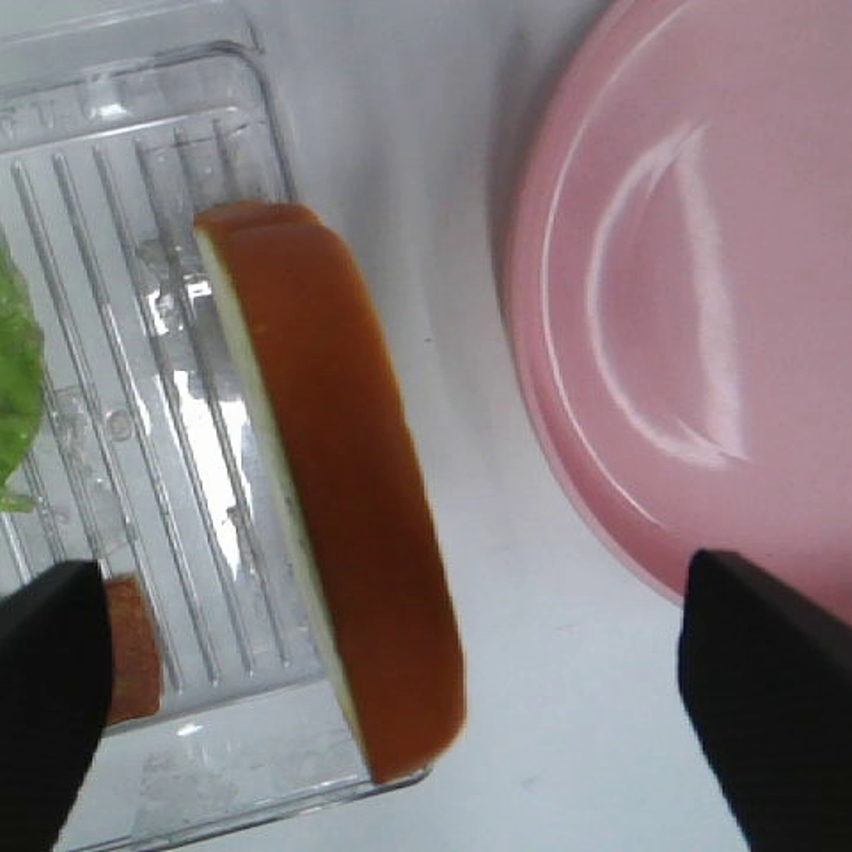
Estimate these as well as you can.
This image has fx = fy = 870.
Q: Between saying the plate at column 737, row 249 is on the photo's right and saying it is on the photo's left, which is accurate, the first or the second?
A: the first
Q: To move the plate at column 737, row 249 toward the middle of the image, do I slide it right or left?
A: left
